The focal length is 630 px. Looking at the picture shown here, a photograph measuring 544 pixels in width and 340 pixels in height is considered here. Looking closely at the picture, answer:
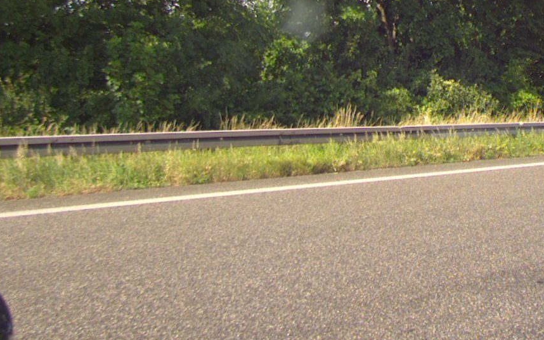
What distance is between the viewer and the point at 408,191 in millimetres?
9051

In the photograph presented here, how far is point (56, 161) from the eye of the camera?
10.1 m

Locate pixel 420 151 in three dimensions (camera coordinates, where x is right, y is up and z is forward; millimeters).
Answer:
(3155, 348, 13131)

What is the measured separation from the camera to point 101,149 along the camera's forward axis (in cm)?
1060

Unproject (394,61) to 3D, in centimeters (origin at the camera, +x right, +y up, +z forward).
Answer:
(389, 329, 1951)

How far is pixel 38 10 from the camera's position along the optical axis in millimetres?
13535

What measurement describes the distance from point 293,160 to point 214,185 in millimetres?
1883

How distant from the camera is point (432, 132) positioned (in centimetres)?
1412

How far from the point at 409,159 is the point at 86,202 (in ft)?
21.9

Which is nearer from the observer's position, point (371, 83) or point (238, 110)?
point (238, 110)

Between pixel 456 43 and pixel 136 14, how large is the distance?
38.4ft

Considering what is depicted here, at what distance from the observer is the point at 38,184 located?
9864 millimetres

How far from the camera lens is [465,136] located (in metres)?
14.6

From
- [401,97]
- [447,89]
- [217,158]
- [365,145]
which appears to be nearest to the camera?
[217,158]

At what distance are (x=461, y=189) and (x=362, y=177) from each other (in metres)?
1.97

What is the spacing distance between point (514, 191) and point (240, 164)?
4.69 metres

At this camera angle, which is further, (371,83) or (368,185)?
(371,83)

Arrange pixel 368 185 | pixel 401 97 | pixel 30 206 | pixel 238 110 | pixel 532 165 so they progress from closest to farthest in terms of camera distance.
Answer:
pixel 30 206 → pixel 368 185 → pixel 532 165 → pixel 238 110 → pixel 401 97

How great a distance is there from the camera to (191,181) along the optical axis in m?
10.6

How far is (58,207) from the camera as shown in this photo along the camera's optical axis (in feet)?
27.5

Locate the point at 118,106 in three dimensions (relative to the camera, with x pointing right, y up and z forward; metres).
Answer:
(-3.10, 1.28, 13.47)

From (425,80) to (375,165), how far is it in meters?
6.98

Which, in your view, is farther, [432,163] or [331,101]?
[331,101]
